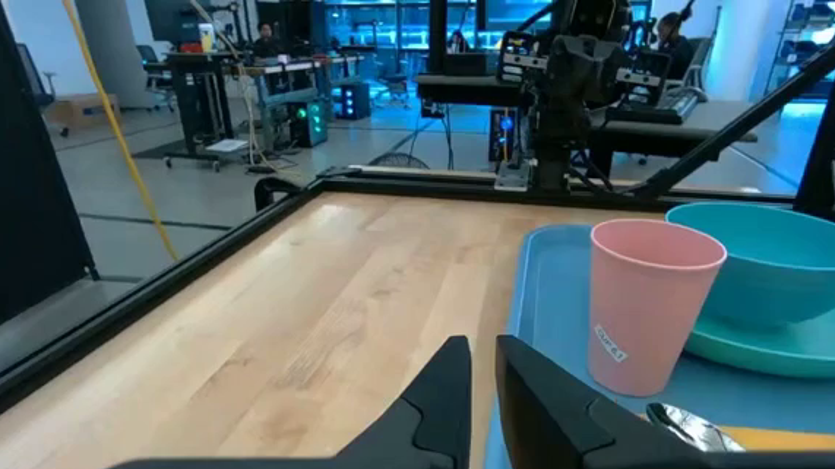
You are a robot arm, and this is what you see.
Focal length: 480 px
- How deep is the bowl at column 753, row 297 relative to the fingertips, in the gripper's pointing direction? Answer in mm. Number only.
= 231
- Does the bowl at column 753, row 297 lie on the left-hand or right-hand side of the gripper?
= right
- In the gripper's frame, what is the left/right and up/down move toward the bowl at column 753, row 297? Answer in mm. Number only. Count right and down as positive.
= 231, 86
